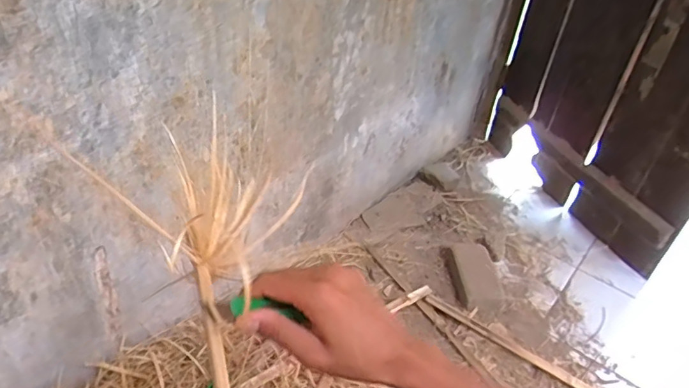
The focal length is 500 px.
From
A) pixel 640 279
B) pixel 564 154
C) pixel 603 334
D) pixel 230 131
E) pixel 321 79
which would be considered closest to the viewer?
pixel 230 131

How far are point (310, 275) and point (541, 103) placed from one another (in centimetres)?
160.7

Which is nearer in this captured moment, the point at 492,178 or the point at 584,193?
the point at 584,193

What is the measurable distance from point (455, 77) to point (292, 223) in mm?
781

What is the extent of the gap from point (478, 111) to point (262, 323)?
1.777 m

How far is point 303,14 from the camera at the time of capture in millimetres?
969

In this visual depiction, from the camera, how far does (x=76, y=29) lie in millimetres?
648

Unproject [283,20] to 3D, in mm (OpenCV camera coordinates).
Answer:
(-114, -324, 930)

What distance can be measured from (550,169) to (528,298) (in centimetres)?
49.4

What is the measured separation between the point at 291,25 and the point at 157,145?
1.124 ft

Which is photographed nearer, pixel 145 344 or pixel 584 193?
pixel 145 344

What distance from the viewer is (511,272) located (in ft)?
4.584

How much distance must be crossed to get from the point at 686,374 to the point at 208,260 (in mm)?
1221

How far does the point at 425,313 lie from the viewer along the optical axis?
4.067ft

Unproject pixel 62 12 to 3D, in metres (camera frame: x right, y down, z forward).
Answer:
(-0.354, -0.228, 0.626)

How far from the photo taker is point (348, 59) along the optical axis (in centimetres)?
114.1

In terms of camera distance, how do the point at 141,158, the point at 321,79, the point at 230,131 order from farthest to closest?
the point at 321,79, the point at 230,131, the point at 141,158

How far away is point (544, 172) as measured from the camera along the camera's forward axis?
162.6cm

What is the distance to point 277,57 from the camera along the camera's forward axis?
0.956m

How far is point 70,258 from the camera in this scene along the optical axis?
79.1 cm

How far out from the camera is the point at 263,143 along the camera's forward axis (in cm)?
103.1

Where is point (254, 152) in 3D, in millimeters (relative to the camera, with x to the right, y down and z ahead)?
(-186, -86, 1028)

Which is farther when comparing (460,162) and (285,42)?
(460,162)
